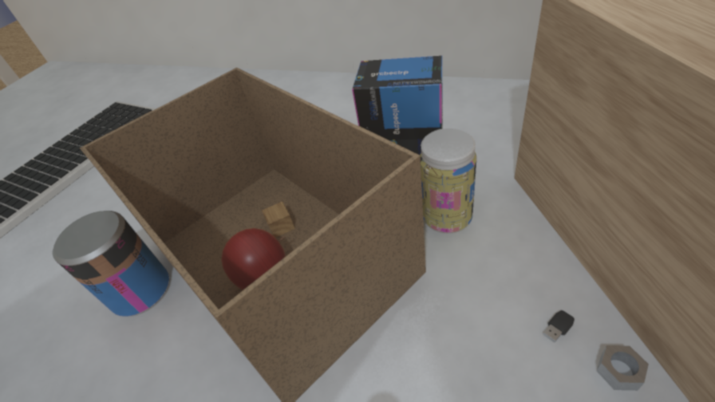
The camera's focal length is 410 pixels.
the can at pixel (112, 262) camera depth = 0.42 meters.
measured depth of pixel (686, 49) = 0.27 meters.
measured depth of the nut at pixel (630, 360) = 0.36 meters.
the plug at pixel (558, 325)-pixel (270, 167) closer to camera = The plug at pixel (558, 325).
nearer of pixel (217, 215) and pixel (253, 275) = Pixel (253, 275).
